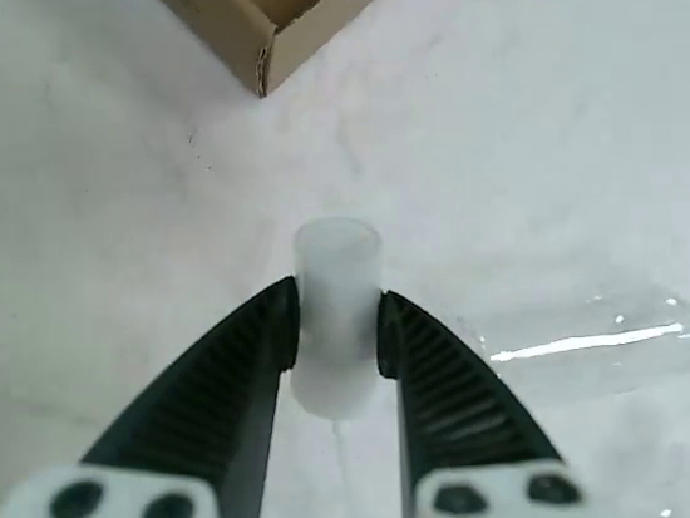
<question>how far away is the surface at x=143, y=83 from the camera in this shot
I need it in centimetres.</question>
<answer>25.2</answer>
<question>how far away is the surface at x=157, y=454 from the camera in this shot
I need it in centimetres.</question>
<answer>8.5</answer>
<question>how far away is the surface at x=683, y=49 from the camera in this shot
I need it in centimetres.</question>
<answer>32.8</answer>
